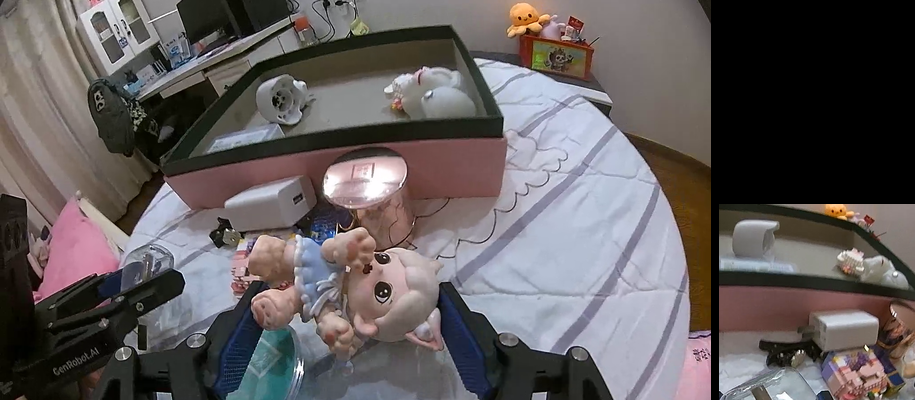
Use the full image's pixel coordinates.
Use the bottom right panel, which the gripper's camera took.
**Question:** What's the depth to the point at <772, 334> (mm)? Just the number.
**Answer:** 182

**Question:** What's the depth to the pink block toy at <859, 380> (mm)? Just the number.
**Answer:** 152

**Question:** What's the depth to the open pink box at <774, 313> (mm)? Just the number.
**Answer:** 175

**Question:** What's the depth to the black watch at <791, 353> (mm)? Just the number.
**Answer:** 163

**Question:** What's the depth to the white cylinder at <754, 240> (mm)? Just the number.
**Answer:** 245

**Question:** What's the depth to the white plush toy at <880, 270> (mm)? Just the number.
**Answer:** 278

